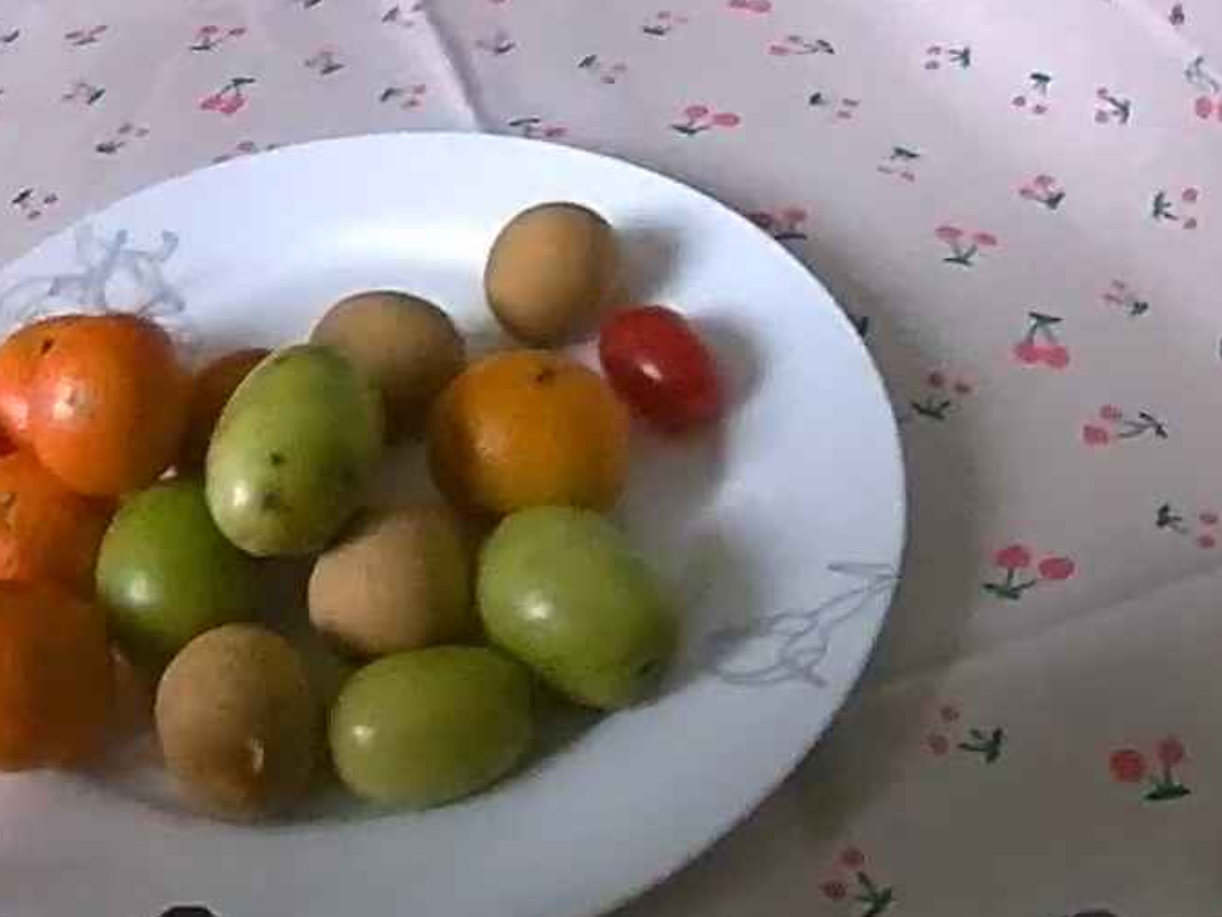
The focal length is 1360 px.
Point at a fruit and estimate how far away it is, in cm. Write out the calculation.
Pixel: (293, 459)
Edge pixels: (215, 424), (373, 479)
Apparent size = √((373 - 215)² + (479 - 424)²) = 167 px
Actual size ≈ 2.6 cm
Depth = focal length × actual size / apparent size = 1360 × 2.6 / 167 = 21.2 cm
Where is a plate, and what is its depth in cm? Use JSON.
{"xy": [806, 495], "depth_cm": 23.3}
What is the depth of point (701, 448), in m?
0.246
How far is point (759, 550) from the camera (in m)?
0.228
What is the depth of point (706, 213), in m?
0.276
